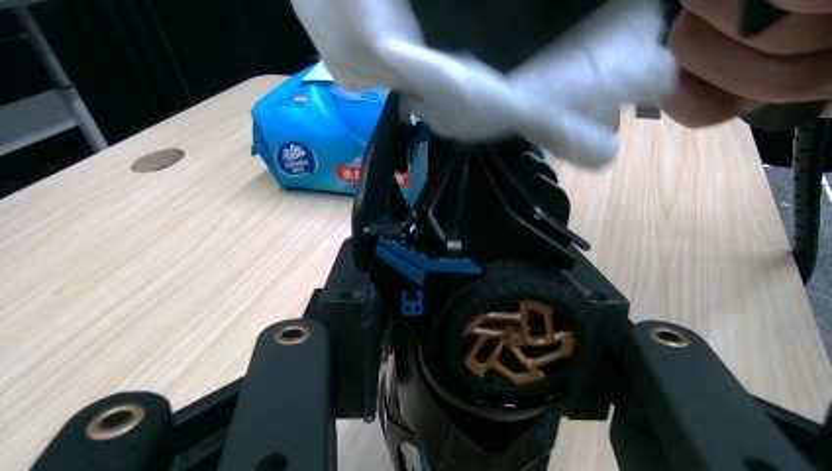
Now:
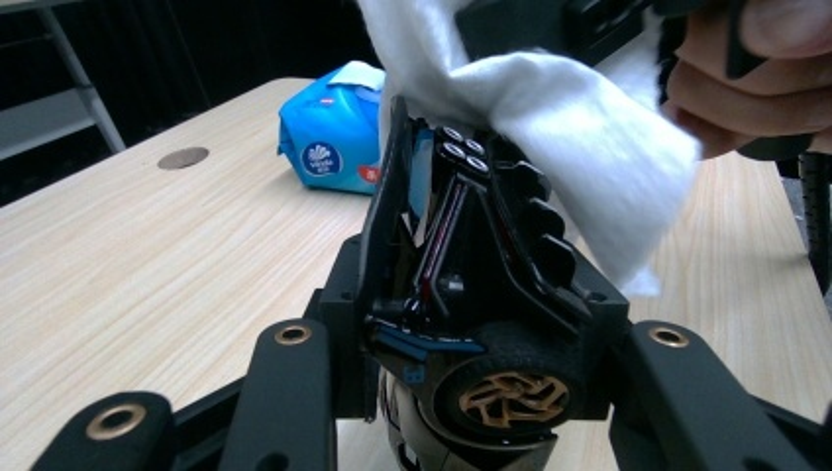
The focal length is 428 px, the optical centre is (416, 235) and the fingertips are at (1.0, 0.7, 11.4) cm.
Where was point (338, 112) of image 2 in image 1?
[312, 110]
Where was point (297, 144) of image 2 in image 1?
[270, 144]
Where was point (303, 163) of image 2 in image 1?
[277, 164]
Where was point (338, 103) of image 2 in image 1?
[311, 100]
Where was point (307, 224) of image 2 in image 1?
[283, 226]
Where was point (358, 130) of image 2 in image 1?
[332, 129]
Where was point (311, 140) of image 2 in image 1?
[284, 140]
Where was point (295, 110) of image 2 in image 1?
[267, 109]
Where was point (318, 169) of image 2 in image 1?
[293, 169]
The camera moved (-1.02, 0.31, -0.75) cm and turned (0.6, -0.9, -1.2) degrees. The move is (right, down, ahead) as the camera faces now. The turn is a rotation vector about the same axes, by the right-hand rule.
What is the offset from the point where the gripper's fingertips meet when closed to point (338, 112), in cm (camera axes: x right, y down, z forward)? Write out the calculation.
Same point in image 1: (312, 110)
Lens distortion: small
Without the rotation = (312, 110) rotated by (-0.6, 0.9, 1.2) degrees = (322, 113)
Parallax in x = 322 - 338 = -16 px
Pixels from centre = 322 - 416 = -94 px
Depth = (focal length × move right - pixels from centre × move ahead) / parallax = (428 × (-1.02) - (-94) × (-0.75)) / (-16) = (-436.56 - 70.5) / (-16) = -507.06 / (-16) = 31.7 cm
Right of the camera = (x - centre x) × depth / focal length = (338 - 416) × 31.7 / 428 = -5.8 cm
Down from the camera = (y - centre y) × depth / focal length = (112 - 235) × 31.7 / 428 = -9.1 cm
Offset = (right, down, depth) - fingertips = (-5.8, -9.1, 31.7) - (1.0, 0.7, 11.4) = (-6.8, -9.8, 20.3) cm
If I closed now, would that point be between the fingertips? no
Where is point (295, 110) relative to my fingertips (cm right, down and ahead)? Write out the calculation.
Same point in image 1: (267, 109)
Lens distortion: small
Without the rotation = (267, 109) rotated by (-0.6, 0.9, 1.2) degrees = (278, 112)
Parallax in x = 278 - 295 = -17 px
Pixels from centre = 278 - 416 = -138 px
Depth = (focal length × move right - pixels from centre × move ahead) / parallax = (428 × (-1.02) - (-138) × (-0.75)) / (-17) = (-436.56 - 103.5) / (-17) = -540.06 / (-17) = 31.8 cm
Right of the camera = (x - centre x) × depth / focal length = (295 - 416) × 31.8 / 428 = -9.0 cm
Down from the camera = (y - centre y) × depth / focal length = (110 - 235) × 31.8 / 428 = -9.3 cm
Offset = (right, down, depth) - fingertips = (-9.0, -9.3, 31.8) - (1.0, 0.7, 11.4) = (-10.0, -10.0, 20.4) cm
If I closed now, would that point be between the fingertips? no
